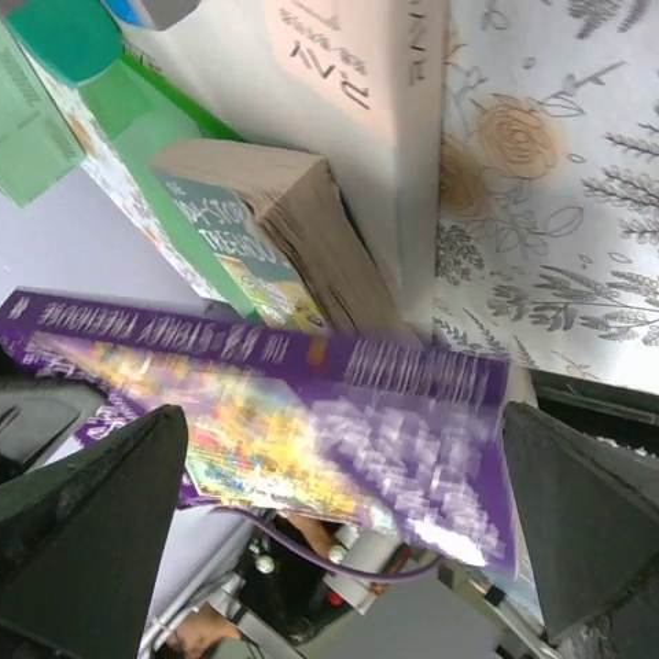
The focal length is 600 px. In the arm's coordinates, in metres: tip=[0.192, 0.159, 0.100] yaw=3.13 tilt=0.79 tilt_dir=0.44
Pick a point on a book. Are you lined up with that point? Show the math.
Book: pixel (343, 424)
Going straight down, the gripper lands at: (559, 176)
Offset right in the picture ≈ -0.003 m
Offset up in the picture ≈ -0.032 m
Picture right, in the arm's axes = (cos(yaw), sin(yaw)) = (cos(3.13), sin(3.13)) = (-1.000, 0.012)
Picture up, in the arm's axes = (-sin(yaw), cos(yaw)) = (-0.012, -1.000)
Move = offset right × picture right + offset up × picture up = -0.003 × (-1.000, 0.012) + (-0.032) × (-0.012, -1.000) = (0.003, 0.032) m
Target = tip + move = (0.192, 0.159) + (0.003, 0.032) = (0.195, 0.191) m
Length of the move = √(0.003² + 0.032²) = 0.032 m
Lined up (within 0.02 m)? 0.032 ≥ 0.02, so no
